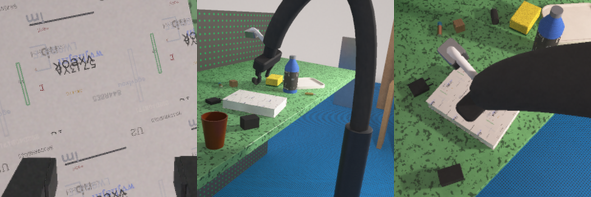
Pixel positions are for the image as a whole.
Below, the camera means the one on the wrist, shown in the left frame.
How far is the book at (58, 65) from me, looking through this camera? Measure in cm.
That's 23.3 centimeters.
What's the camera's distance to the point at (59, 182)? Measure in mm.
232 millimeters or so.
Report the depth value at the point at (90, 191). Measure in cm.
Looks like 23.5 centimeters.
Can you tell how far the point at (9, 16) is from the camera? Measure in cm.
Close to 22.8 centimeters.
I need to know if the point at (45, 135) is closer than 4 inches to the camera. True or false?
False
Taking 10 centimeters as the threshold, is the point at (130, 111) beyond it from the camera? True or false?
True
